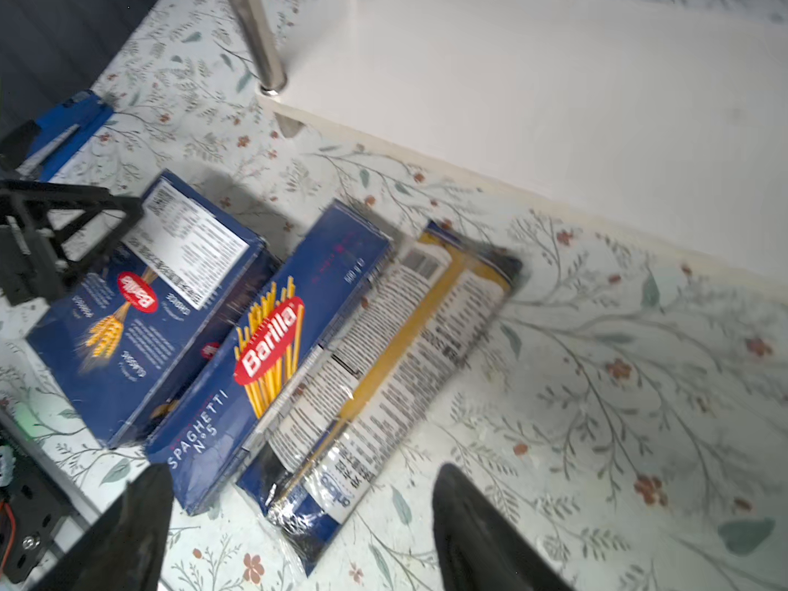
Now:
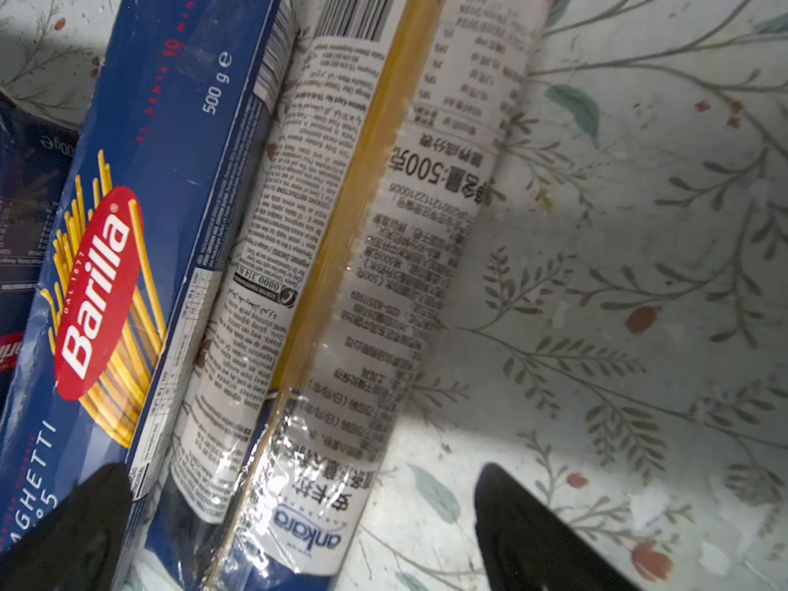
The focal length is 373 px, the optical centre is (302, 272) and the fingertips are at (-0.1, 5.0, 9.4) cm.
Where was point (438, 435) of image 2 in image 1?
[410, 474]
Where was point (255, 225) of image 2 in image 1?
[350, 336]
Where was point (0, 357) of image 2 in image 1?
[209, 352]
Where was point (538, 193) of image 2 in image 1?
[486, 371]
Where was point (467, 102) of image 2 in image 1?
[459, 320]
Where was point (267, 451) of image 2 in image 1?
[329, 443]
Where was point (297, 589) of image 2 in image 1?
[320, 522]
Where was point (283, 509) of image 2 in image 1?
[326, 476]
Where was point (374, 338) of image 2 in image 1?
[393, 408]
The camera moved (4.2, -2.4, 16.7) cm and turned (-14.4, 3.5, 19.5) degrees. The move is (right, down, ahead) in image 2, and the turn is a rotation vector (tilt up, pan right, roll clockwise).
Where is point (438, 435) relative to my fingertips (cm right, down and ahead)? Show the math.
Match in image 1: (410, 474)
Lens distortion: small, but non-square pixels can throw off triangulation
Estimated depth ≈ 14.9 cm
Right of the camera ≈ 5.5 cm
Down from the camera ≈ 6.1 cm
From the fingertips = (right, down, depth) − fingertips = (5.5, 6.1, 14.9) − (-0.1, 5.0, 9.4) = (5.6, 1.1, 5.5) cm
Would the fingertips close on that exact spot? no
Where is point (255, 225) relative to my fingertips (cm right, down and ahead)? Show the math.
Match in image 1: (350, 336)
Lens distortion: small
Without the rotation = (350, 336) rotated by (14.4, -3.5, -19.5) degrees = (330, 228)
Parallax in x = 330 − 255 = 75 px
Pixels from centre = 330 − 302 = 28 px
Depth = (focal length × move right − pixels from centre × move ahead) ÷ parallax = (373 × 4.2 − 28 × 16.7) ÷ 75 = (1566.6 − 467.6) ÷ 75 = 1099 ÷ 75 = 14.7 cm
Right of the camera ≈ -1.8 cm
Down from the camera ≈ -1.7 cm
From the fingertips = (right, down, depth) − fingertips = (-1.8, -1.7, 14.7) − (-0.1, 5.0, 9.4) = (-1.7, -6.7, 5.3) cm
Would the fingertips close on that exact spot? no
